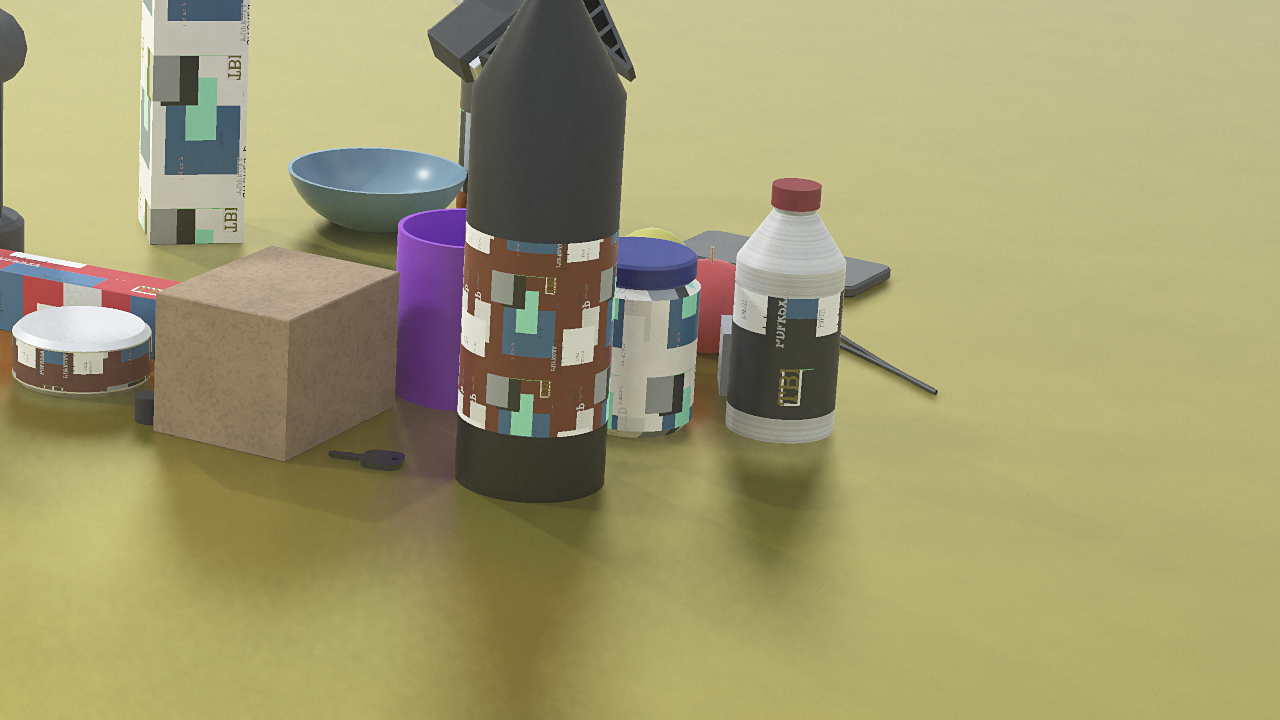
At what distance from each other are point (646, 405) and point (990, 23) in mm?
1294

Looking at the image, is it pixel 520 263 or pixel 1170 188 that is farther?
pixel 1170 188

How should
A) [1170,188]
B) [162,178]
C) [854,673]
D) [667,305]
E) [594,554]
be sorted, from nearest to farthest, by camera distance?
[854,673] < [594,554] < [667,305] < [162,178] < [1170,188]

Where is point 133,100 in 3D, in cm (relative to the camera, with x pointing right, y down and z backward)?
(-40.8, -20.9, -292.6)

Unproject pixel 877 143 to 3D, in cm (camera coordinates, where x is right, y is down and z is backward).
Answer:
(19.2, -17.5, -293.5)

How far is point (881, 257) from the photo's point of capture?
2616 millimetres

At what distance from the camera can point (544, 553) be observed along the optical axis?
6.589 ft

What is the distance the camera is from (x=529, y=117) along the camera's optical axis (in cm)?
201.6

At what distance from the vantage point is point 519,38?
2026mm

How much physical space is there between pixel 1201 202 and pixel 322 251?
713mm

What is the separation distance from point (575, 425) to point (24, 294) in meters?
0.44

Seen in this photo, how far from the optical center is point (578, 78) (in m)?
2.02

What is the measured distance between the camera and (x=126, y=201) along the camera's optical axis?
2640 mm

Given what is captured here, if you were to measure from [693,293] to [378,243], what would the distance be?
17.45 inches

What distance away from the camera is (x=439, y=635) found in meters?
1.89

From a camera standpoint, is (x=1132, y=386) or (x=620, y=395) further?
(x=1132, y=386)

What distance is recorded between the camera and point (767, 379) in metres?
2.20
